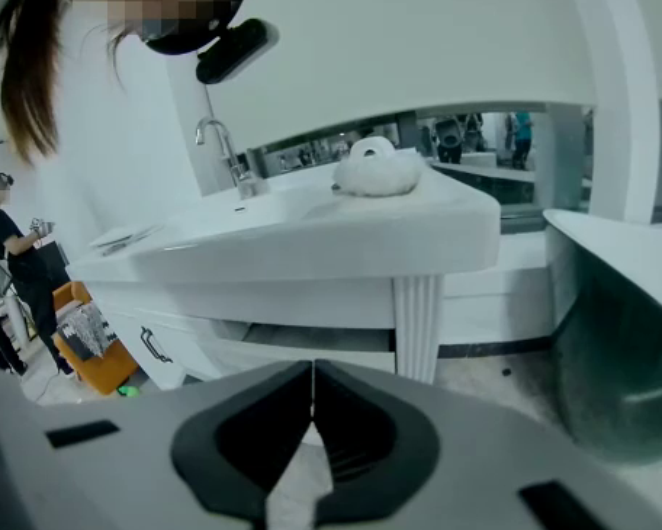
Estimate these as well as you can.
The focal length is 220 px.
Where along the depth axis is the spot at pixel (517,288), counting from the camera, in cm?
66.3

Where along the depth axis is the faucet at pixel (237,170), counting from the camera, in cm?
58.7

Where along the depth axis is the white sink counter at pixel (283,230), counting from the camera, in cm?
16.0

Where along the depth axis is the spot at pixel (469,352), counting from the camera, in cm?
84.8

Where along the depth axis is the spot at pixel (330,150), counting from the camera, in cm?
81.9

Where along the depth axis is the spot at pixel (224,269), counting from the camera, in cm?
19.4

